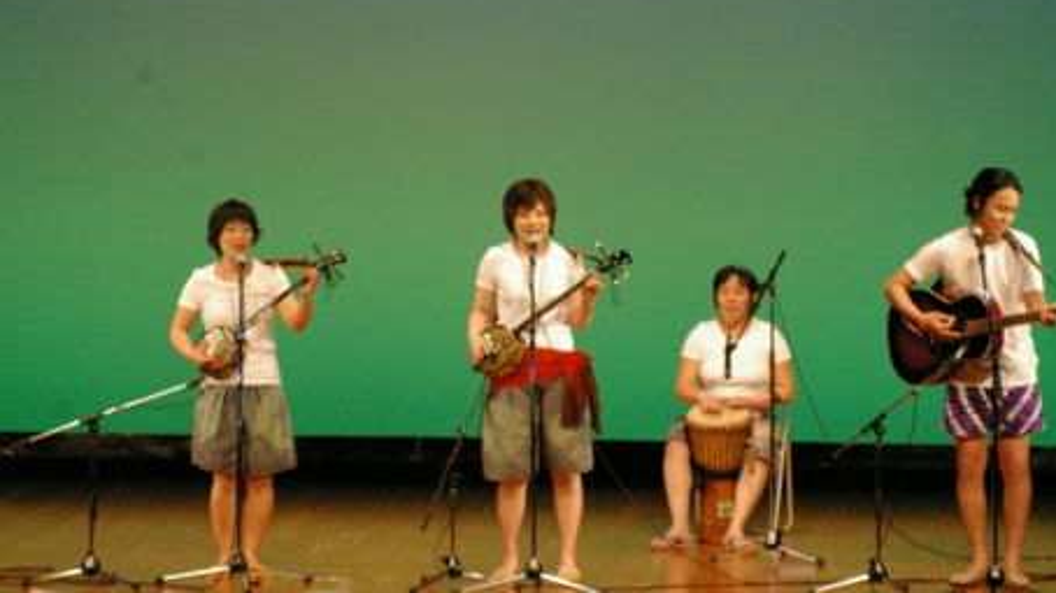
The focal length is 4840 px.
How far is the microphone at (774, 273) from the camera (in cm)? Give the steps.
Edges: (786, 250), (760, 293)
True size across the line of sight ≈ 21.1 cm
Size in pixels = √((786 - 760)² + (293 - 250)²) = 50 px
Distance from the camera = focal length × true size / size in pixels = 4840 × 21.1 / 50 = 2042.5 cm
